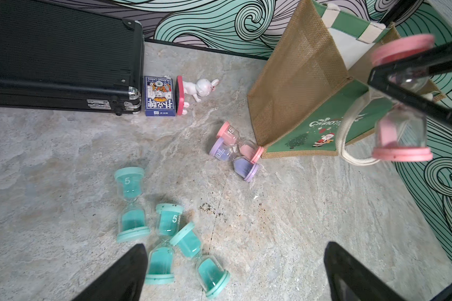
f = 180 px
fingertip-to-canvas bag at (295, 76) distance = 12.0 inches.
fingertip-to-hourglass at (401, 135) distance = 7.1 inches.
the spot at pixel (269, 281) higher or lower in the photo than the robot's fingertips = Lower.
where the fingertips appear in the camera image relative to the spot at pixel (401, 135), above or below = Below.
